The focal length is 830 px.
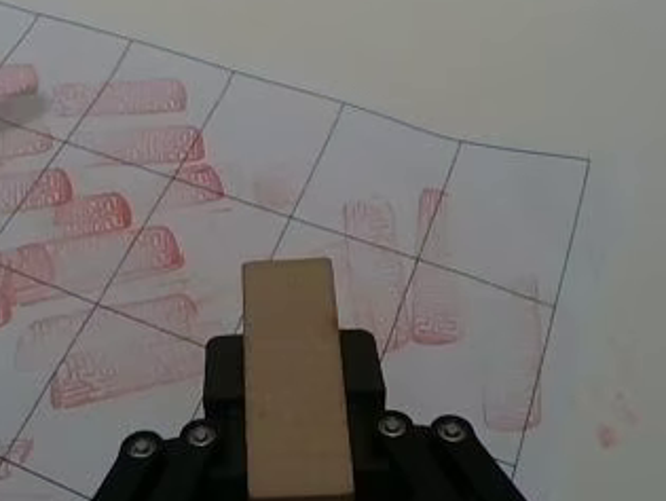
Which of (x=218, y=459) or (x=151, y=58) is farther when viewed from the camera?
(x=151, y=58)

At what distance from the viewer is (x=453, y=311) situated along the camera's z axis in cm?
20.3

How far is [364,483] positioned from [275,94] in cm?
11.6

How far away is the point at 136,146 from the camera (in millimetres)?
221

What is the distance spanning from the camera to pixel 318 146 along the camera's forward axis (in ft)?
0.722

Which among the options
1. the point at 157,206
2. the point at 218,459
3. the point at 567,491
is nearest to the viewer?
the point at 218,459

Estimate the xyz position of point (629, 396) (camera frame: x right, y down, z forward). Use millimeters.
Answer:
(66, 32, 196)

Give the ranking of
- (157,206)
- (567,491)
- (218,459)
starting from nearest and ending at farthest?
(218,459), (567,491), (157,206)

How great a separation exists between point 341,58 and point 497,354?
93 millimetres

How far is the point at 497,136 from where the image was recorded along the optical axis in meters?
0.225

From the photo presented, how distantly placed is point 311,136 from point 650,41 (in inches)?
4.08

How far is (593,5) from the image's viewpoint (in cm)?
24.5

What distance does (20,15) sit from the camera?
240 millimetres

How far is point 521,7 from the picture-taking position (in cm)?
24.3

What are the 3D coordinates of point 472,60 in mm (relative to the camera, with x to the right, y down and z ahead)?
(39, -54, 234)

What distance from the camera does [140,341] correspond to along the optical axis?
0.200 metres

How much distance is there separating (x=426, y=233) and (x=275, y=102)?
55 mm

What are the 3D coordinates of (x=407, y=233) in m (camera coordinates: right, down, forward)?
(0.018, -0.005, 0.211)

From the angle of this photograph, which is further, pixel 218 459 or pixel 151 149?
pixel 151 149

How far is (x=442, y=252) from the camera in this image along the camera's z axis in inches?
8.25

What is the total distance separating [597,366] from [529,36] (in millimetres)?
97

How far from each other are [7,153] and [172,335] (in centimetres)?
7.3
